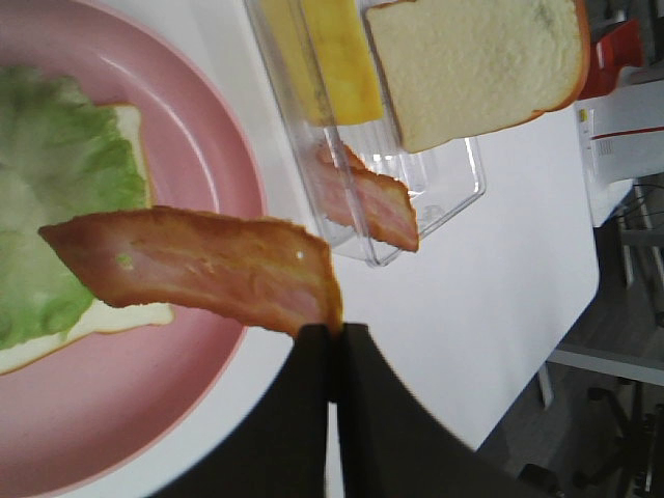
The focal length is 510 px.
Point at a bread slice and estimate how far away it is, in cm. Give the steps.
Location: (473, 67)
Edge pixels: (386, 81), (587, 26)
Size in pixels = sqrt((587 - 386)^2 + (81 - 26)^2) = 208 px
Real size ≈ 13.1 cm
Depth = focal length * real size / size in pixels = 510 * 13.1 / 208 = 32.1 cm
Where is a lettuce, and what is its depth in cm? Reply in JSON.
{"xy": [67, 165], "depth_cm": 21.8}
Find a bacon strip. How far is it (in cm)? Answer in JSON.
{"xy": [390, 215], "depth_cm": 28.3}
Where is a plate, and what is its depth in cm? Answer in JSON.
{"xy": [84, 409], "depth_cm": 24.6}
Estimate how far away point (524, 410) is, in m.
2.10
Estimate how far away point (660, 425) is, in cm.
257.5
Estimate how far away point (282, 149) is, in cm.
33.2
